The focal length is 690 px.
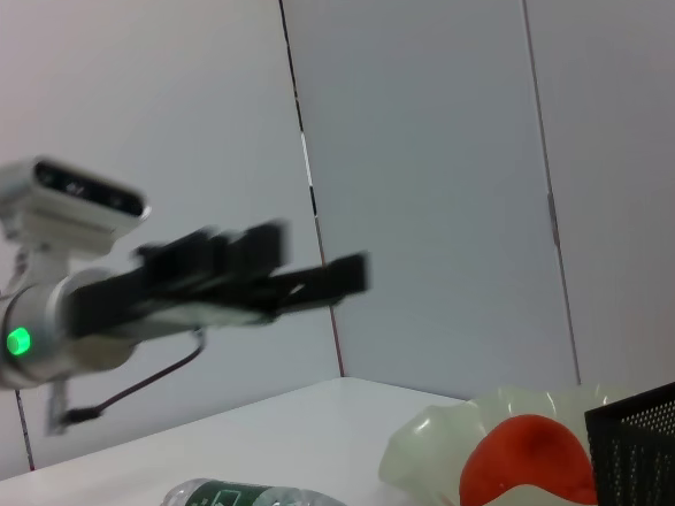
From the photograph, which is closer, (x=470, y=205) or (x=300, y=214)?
(x=470, y=205)

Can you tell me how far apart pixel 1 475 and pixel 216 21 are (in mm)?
597

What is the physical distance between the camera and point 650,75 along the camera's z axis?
1.755 ft

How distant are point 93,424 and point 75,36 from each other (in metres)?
0.46

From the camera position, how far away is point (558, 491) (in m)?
0.42

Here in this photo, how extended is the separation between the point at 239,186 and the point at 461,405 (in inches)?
18.21

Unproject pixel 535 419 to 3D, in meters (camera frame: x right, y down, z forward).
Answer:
(0.130, 0.109, 0.461)

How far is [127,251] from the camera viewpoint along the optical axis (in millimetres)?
841

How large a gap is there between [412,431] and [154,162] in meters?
0.49

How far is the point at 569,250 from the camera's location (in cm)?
62.3

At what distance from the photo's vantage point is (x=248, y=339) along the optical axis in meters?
0.92

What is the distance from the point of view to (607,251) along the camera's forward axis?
59.1cm

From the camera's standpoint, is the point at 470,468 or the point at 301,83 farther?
the point at 301,83

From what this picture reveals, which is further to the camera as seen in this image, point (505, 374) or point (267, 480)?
point (505, 374)

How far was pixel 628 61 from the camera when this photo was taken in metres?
0.55

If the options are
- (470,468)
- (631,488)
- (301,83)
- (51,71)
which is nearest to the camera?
(631,488)

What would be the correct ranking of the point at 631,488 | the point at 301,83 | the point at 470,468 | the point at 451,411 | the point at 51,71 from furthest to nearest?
the point at 301,83
the point at 51,71
the point at 451,411
the point at 470,468
the point at 631,488

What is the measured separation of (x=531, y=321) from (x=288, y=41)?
1.686 feet

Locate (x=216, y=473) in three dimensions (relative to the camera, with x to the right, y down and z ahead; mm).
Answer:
(-115, 210, 667)

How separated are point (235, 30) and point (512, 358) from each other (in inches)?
21.38

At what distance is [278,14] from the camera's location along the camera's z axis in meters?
0.94

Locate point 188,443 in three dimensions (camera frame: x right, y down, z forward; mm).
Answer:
(-167, 213, 782)

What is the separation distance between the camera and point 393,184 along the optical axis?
32.01 inches
